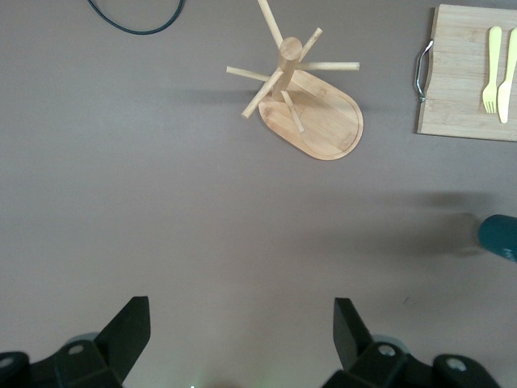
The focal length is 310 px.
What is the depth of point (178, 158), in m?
0.640
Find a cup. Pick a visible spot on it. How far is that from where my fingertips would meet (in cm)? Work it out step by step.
Where the fingertips would meet: pixel (241, 315), depth ≈ 16.4 cm
Cup: pixel (499, 238), depth ≈ 58.2 cm
Ahead = object depth - fingertip depth = 58.2 - 16.4 = 41.8 cm
Right of the fingertips ≈ 45.8 cm
Down from the fingertips ≈ 1.4 cm
Distance = √(ahead² + right² + down²) = √(41.8² + 45.8² + 1.4²) = 62.0 cm
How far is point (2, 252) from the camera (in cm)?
66.7
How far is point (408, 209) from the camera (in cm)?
65.4
